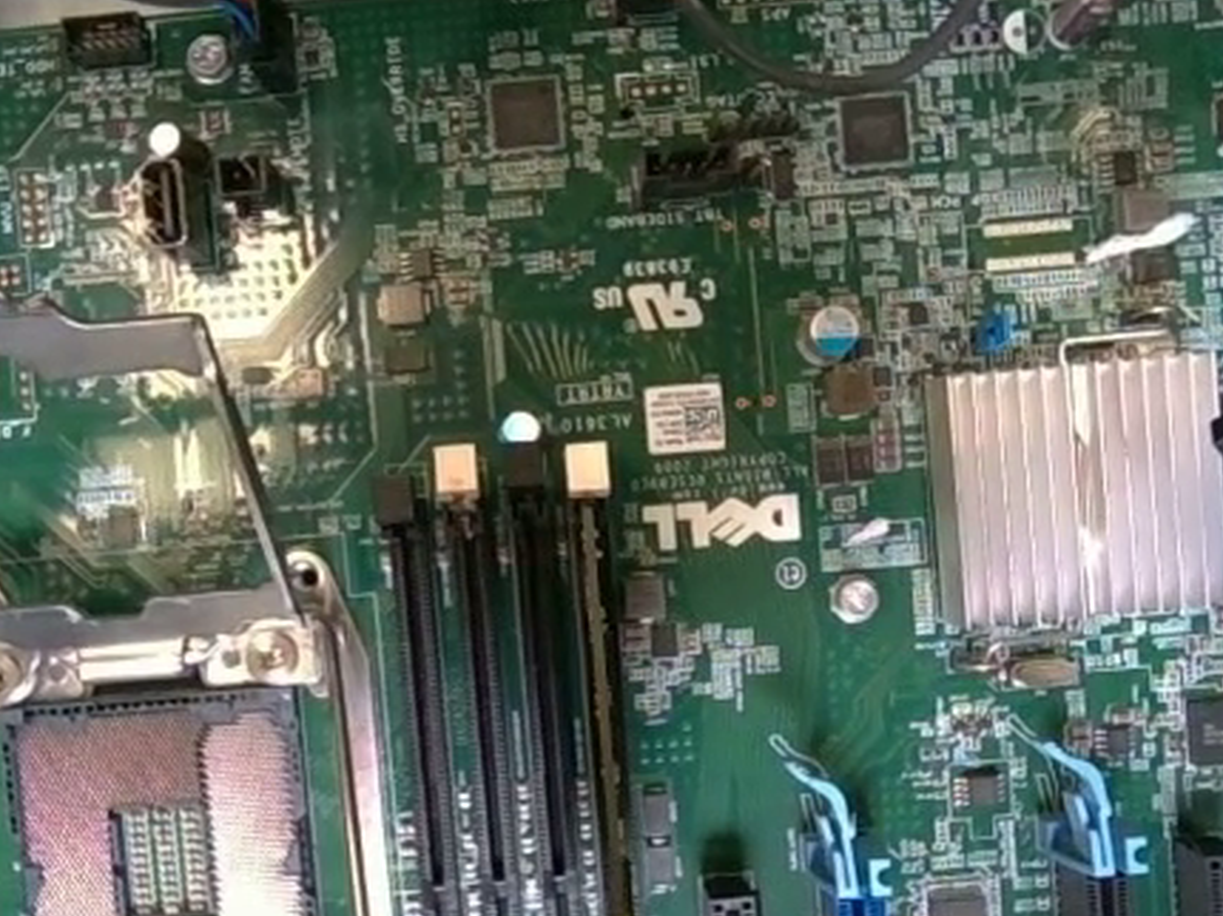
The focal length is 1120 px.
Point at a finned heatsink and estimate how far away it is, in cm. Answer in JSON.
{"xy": [1076, 470], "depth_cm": 18.1}
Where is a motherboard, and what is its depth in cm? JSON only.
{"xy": [319, 513], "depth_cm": 19.3}
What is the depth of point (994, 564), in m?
0.182
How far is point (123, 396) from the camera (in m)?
0.192
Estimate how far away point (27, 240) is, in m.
0.191
